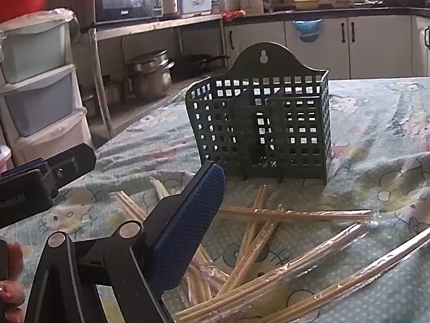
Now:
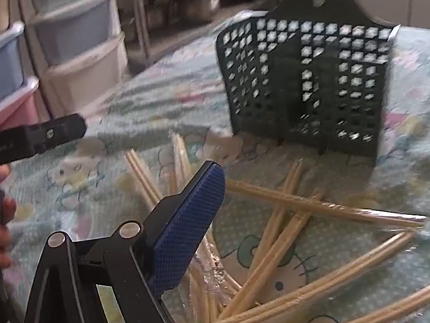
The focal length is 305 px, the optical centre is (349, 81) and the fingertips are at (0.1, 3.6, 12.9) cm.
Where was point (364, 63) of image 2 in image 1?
[306, 104]
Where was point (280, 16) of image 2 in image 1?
[234, 75]
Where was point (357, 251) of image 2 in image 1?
[319, 241]
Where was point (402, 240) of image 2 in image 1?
[355, 228]
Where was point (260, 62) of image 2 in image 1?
[222, 114]
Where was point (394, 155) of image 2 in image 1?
[340, 172]
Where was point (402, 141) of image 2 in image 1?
[345, 162]
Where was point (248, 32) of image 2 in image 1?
[209, 91]
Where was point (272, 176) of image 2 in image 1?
[243, 201]
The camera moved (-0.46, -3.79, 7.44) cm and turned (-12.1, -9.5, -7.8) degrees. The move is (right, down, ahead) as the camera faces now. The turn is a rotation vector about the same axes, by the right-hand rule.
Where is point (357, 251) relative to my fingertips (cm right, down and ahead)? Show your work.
Match in image 1: (319, 241)
Lens distortion: noticeable, but triangulation still works here
Corrected for the turn = (319, 241) rotated by (12.1, 9.5, 7.8) degrees = (355, 164)
Parallax in y = 164 − 251 = -87 px
Pixels from centre = 164 − 81 = 83 px
Depth = (focal length × move down − pixels from centre × move ahead) / parallax = (305 × (-3.79) − 83 × 7.44) / (-87) = (-1155.95 − 617.52) / (-87) = -1773.47 / (-87) = 20.4 cm
Right of the camera ≈ 0.6 cm
Down from the camera ≈ 12.7 cm
Offset = (right, down, depth) − fingertips = (0.6, 12.7, 20.4) − (0.1, 3.6, 12.9) = (0.5, 9.1, 7.5) cm
Would closing now pinch that exact spot? no
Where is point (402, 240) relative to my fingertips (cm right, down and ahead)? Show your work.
Match in image 1: (355, 228)
Lens distortion: noticeable, but triangulation still works here
Corrected for the turn = (355, 228) rotated by (12.1, 9.5, 7.8) degrees = (389, 159)
Parallax in y = 159 − 240 = -81 px
Pixels from centre = 159 − 81 = 78 px
Depth = (focal length × move down − pixels from centre × move ahead) / parallax = (305 × (-3.79) − 78 × 7.44) / (-81) = (-1155.95 − 580.32) / (-81) = -1736.27 / (-81) = 21.4 cm
Right of the camera ≈ 4.2 cm
Down from the camera ≈ 12.4 cm
Offset = (right, down, depth) − fingertips = (4.2, 12.4, 21.4) − (0.1, 3.6, 12.9) = (4.1, 8.8, 8.5) cm
Would closing now pinch that exact spot? no
